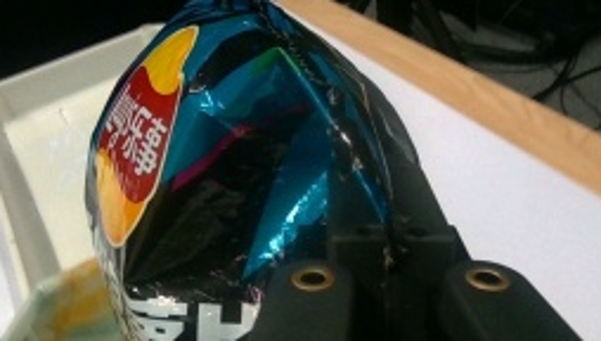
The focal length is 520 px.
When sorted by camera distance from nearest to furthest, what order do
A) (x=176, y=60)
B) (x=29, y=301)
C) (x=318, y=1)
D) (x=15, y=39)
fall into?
(x=176, y=60), (x=29, y=301), (x=318, y=1), (x=15, y=39)

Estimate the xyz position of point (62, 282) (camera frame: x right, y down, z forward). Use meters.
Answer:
(-0.099, 0.047, 0.217)

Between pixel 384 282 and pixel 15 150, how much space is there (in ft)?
1.573

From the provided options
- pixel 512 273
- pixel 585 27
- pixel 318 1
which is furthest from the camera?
pixel 585 27

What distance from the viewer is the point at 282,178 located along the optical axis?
116 millimetres

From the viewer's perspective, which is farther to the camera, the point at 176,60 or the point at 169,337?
the point at 176,60

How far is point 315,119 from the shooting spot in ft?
0.372

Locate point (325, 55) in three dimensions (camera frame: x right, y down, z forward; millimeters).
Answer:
(7, -30, 137)

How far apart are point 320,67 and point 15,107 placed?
0.475 m

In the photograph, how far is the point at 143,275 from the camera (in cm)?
12.1

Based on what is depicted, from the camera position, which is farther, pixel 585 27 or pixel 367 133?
pixel 585 27

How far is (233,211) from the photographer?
4.68 inches

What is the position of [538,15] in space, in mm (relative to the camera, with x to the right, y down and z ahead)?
(692, -451, 1470)

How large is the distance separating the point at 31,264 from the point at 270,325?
32.9 cm

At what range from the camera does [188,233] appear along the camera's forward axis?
120mm

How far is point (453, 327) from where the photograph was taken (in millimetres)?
69

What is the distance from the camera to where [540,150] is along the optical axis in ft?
1.362

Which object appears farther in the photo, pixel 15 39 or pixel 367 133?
pixel 15 39

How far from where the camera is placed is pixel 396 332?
84 mm

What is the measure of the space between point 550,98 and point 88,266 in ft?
4.740

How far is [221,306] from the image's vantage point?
115 millimetres

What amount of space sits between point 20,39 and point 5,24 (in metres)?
0.037

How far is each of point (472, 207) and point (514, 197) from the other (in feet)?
0.105
